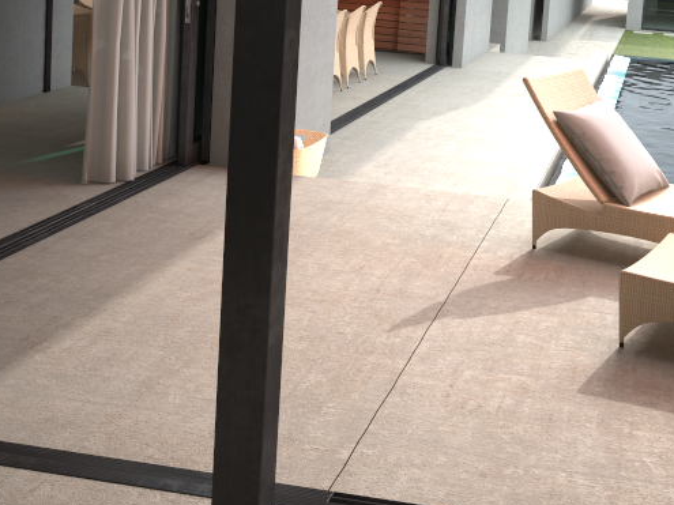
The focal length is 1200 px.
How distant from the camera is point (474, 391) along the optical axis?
4.10 meters

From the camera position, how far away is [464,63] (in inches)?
599

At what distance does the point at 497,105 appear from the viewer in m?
12.2

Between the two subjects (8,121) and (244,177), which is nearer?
(244,177)

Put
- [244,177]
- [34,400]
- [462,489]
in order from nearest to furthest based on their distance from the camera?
[244,177] → [462,489] → [34,400]

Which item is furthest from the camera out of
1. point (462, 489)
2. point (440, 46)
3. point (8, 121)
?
point (440, 46)

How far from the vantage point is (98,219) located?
5984mm

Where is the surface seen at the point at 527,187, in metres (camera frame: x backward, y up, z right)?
(-8.53, 0.46, 1.36)

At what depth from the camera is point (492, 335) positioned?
4.63 meters

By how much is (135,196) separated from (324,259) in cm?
142

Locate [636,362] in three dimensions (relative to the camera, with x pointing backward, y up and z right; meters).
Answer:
(-4.41, -0.40, 1.09)

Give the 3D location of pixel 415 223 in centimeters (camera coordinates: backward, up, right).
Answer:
(-619, 15, 40)

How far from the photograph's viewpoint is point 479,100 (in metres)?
12.5

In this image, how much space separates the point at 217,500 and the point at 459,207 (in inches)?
144

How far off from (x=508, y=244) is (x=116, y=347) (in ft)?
7.33

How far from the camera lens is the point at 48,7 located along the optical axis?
9.23 metres

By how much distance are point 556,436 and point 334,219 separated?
261 centimetres

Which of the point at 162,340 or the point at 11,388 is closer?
the point at 11,388

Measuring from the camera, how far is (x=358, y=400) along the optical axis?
3.99 metres

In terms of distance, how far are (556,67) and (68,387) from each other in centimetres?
1258

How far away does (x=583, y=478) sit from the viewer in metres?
3.52

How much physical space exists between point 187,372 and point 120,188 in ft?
8.36

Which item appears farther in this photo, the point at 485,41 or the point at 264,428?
the point at 485,41
